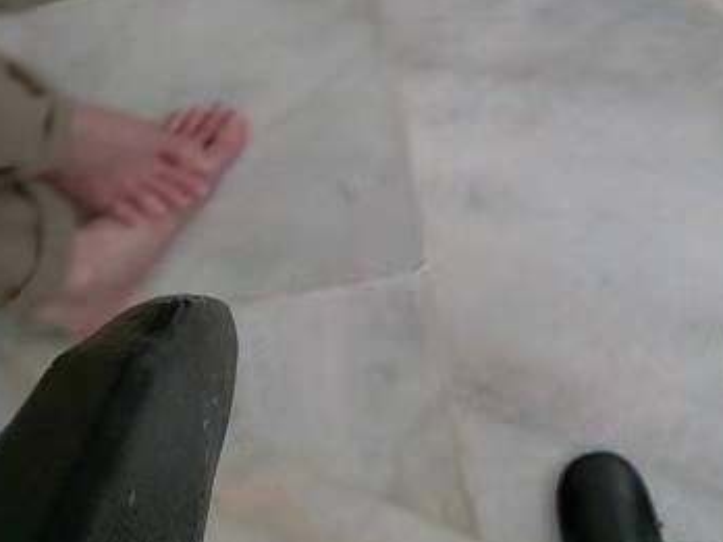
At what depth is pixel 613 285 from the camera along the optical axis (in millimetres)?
652

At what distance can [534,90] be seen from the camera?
699 millimetres

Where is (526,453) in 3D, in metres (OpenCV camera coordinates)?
(0.128, 0.141, 0.647)

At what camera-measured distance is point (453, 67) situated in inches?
28.45

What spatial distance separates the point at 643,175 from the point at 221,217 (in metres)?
0.361

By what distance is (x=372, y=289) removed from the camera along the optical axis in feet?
2.304

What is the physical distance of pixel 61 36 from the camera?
33.45 inches

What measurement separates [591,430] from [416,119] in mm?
295

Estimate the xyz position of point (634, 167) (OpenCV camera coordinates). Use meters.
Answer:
(0.220, -0.084, 0.665)

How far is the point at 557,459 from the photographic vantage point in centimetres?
64.0

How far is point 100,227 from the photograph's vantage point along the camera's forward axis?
72.7 centimetres

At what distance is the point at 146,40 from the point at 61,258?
0.255 metres

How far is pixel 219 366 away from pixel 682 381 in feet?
1.940

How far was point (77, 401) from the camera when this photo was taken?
0.072m

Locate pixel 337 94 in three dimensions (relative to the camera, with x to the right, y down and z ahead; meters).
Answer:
(-0.020, -0.156, 0.747)

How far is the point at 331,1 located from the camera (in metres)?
0.773

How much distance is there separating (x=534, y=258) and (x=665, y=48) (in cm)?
20.7

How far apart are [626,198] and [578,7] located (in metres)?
0.174
